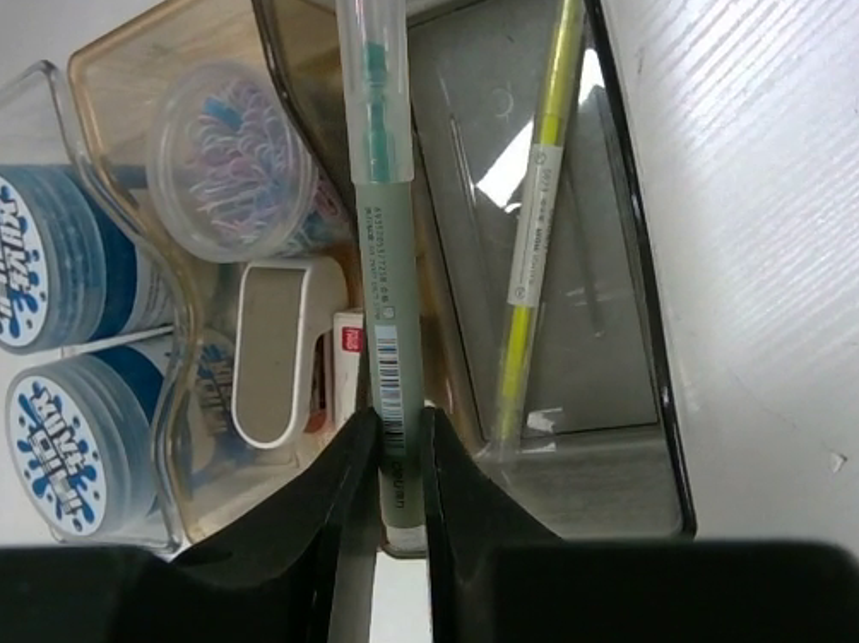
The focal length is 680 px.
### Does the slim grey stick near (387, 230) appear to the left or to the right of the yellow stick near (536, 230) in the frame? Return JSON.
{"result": "left"}

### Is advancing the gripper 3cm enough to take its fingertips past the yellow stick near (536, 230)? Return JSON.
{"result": false}

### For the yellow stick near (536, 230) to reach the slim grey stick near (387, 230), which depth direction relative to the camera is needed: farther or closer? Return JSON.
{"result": "closer"}

